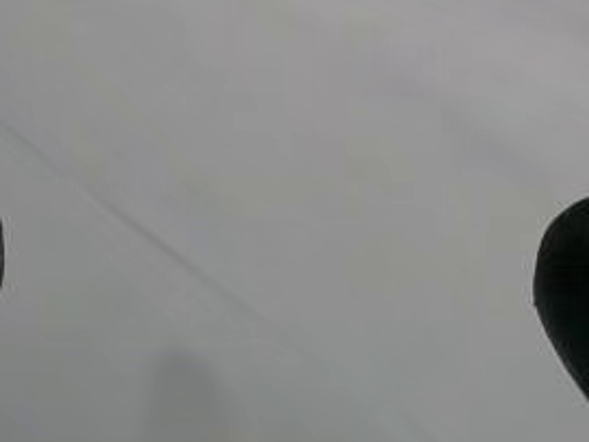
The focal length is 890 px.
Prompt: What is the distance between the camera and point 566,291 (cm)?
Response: 10.1 centimetres or so.

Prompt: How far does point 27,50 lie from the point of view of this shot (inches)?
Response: Close to 13.4 inches.

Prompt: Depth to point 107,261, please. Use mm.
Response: Depth: 242 millimetres.

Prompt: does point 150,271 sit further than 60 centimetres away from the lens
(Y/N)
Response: N.

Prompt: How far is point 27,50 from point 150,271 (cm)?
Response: ~14.3 centimetres

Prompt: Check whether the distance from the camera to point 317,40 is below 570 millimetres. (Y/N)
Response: Y.

